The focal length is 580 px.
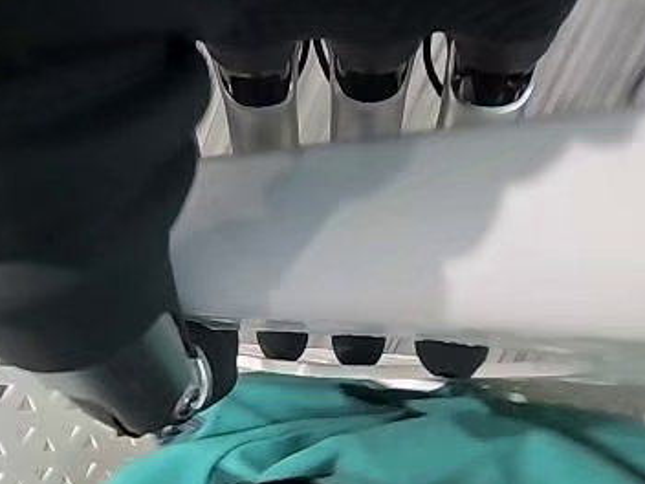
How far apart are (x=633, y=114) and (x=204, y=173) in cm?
5.4

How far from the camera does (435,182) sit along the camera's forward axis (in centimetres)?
7.3

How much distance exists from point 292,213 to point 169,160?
0.071ft

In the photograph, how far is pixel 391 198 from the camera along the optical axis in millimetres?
75

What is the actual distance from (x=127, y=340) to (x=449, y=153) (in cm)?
4.7

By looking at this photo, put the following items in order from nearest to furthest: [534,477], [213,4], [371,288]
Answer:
[213,4]
[371,288]
[534,477]

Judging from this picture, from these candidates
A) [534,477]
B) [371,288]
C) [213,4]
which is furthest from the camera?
[534,477]

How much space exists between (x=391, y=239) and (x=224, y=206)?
0.025m

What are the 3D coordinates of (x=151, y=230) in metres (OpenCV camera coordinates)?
(-0.019, -0.001, 0.067)

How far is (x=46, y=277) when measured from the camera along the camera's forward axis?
60 millimetres

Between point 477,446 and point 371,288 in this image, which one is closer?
point 371,288

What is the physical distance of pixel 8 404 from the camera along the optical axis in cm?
18.0

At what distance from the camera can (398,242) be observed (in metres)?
0.075

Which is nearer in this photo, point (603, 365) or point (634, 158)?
point (634, 158)

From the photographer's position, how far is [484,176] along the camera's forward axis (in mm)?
70

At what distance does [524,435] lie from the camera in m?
0.140

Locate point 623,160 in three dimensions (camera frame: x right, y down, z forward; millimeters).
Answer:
(32, -8, 65)

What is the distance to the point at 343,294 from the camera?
8.0 cm

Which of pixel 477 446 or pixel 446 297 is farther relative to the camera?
pixel 477 446

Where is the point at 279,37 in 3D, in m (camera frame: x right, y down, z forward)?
(-0.005, -0.023, 0.071)

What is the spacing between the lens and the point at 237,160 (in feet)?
0.279
